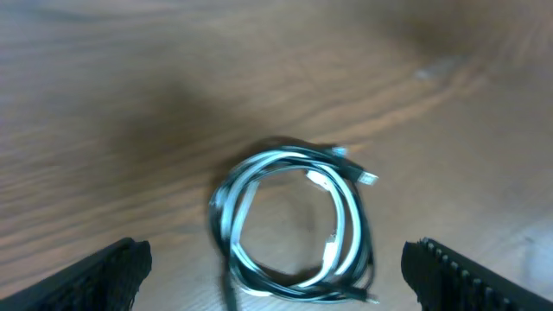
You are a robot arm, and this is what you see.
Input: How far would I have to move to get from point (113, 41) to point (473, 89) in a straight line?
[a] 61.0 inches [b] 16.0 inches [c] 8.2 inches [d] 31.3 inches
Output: [b] 16.0 inches
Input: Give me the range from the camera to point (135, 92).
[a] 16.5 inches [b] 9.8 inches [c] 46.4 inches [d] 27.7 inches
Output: [b] 9.8 inches
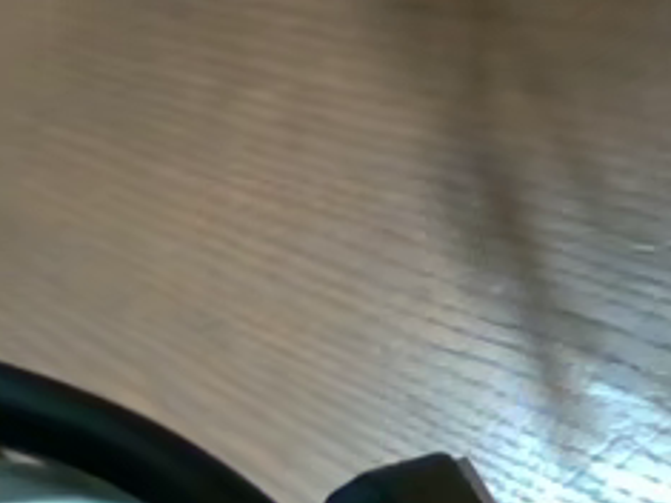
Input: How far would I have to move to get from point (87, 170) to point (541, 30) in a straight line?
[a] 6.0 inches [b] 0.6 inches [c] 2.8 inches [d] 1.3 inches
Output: [a] 6.0 inches
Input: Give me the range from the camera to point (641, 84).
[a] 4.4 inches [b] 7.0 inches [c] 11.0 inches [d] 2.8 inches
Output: [b] 7.0 inches
